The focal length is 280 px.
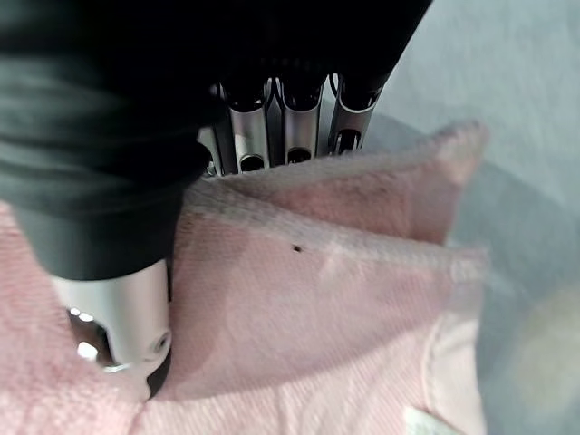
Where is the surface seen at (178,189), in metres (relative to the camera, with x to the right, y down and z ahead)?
(-0.022, -0.009, 0.064)

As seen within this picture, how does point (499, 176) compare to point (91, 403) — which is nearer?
point (91, 403)

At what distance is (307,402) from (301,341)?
0.096ft

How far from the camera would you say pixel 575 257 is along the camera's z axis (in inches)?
8.38

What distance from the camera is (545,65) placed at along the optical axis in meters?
0.18

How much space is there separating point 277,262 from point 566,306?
25.4 centimetres

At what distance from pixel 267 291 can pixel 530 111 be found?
0.20 meters

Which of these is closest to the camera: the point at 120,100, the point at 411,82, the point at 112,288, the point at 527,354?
the point at 120,100

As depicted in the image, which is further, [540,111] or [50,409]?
[540,111]

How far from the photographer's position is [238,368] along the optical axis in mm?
119

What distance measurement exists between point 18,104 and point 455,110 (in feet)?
0.66

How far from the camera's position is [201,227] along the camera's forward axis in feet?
0.34

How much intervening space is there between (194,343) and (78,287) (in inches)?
2.30

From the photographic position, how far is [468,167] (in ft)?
0.57

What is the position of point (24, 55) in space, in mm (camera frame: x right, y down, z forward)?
(-35, -24, 39)

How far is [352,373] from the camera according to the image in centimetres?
13.4

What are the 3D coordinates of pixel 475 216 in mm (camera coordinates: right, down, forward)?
(132, -10, 190)

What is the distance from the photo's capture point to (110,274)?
6.5cm

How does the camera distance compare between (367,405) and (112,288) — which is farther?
(367,405)

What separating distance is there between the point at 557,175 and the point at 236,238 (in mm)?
231

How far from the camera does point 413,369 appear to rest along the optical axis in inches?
5.53

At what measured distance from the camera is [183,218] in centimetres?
10.2

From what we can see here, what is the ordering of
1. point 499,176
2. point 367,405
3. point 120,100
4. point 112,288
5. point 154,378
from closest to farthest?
point 120,100, point 112,288, point 154,378, point 367,405, point 499,176
